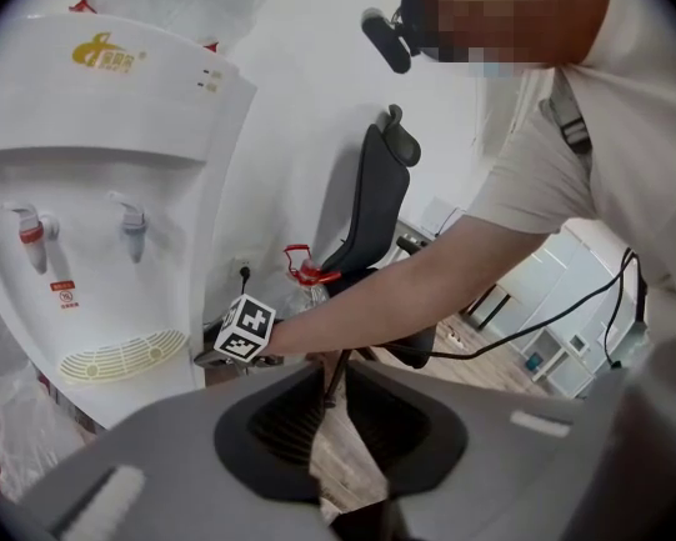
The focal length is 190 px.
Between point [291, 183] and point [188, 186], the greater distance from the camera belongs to point [291, 183].
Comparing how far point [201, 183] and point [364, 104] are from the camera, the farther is point [364, 104].
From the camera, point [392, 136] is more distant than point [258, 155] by 19.9 cm.
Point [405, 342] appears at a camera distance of 61.8 cm.
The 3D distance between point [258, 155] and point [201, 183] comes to 36.0 cm.
